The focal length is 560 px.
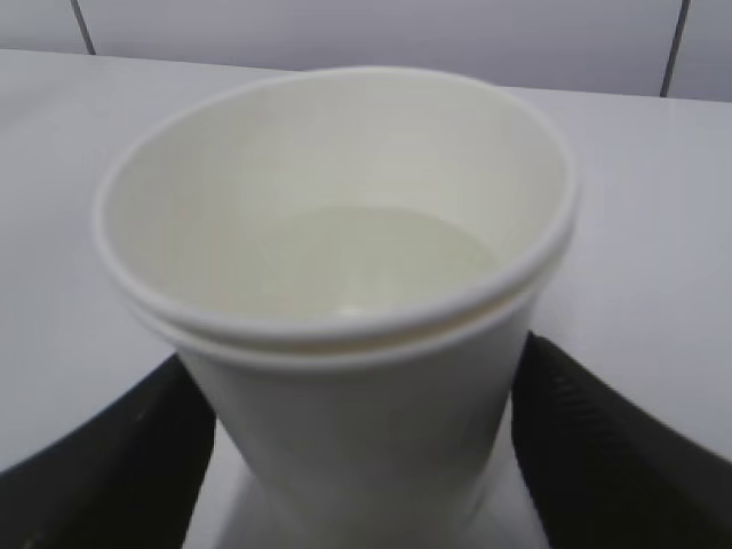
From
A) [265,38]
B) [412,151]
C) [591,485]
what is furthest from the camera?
[265,38]

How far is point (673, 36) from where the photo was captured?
11.75 inches

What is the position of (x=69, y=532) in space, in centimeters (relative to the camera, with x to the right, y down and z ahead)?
(-3.4, 3.1, 6.4)

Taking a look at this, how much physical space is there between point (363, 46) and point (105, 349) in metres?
0.263

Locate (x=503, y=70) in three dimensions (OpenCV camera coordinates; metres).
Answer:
(0.082, -0.112, 0.343)

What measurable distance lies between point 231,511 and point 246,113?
92mm

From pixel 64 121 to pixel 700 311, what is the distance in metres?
0.337

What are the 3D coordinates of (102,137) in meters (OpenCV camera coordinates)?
(-0.146, -0.064, 0.311)

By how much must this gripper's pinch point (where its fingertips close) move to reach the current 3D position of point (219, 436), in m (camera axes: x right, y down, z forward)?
(-0.039, 0.023, 0.029)

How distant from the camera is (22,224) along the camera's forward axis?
0.246 metres

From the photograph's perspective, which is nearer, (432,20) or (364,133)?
(364,133)

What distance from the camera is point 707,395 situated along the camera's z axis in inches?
5.83

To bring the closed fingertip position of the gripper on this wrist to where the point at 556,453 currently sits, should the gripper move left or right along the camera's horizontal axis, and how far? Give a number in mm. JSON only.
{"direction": "right", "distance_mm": 33}

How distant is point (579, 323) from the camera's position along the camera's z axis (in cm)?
17.2

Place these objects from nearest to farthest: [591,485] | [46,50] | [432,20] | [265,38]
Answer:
[591,485] → [432,20] → [265,38] → [46,50]

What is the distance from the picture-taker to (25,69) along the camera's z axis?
418 mm

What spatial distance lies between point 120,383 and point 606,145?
0.724 feet

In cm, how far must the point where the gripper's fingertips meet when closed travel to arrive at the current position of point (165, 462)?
4.3

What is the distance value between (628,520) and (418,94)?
0.268 feet

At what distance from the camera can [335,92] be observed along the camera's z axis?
0.117m

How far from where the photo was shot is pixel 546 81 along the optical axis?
33.7 centimetres

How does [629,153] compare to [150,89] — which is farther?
[150,89]

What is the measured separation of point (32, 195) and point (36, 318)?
0.316 ft

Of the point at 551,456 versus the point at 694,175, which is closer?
the point at 551,456

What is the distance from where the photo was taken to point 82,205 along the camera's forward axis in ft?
0.837

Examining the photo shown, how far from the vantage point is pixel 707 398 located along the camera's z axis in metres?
0.147

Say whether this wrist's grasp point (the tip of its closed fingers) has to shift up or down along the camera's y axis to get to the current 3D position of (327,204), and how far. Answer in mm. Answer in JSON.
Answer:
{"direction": "up", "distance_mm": 37}
